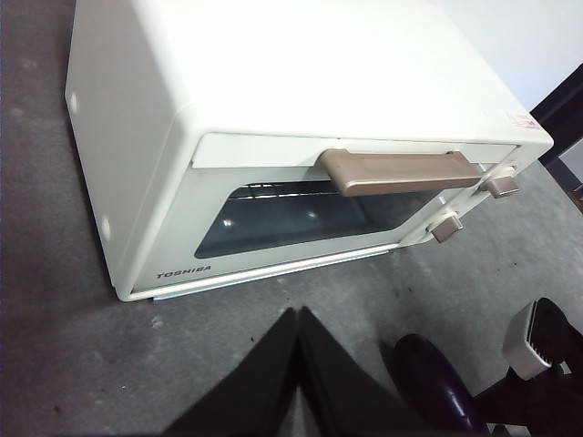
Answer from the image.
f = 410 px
Which is the more distant of pixel (121, 139) and pixel (29, 109)?
Options: pixel (121, 139) | pixel (29, 109)
Answer:
pixel (29, 109)
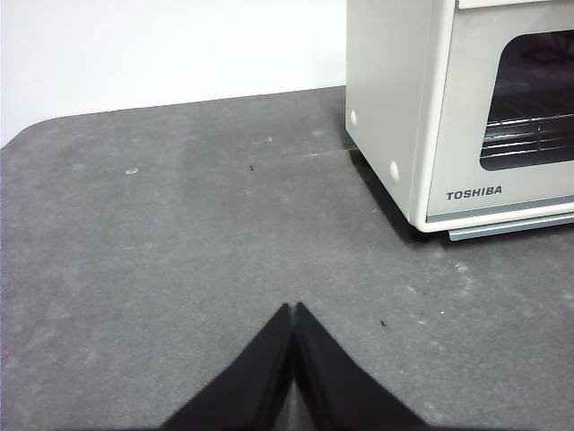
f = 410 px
Which is the more distant of pixel (552, 417) and pixel (318, 151)?
Options: pixel (318, 151) | pixel (552, 417)
Answer:
pixel (318, 151)
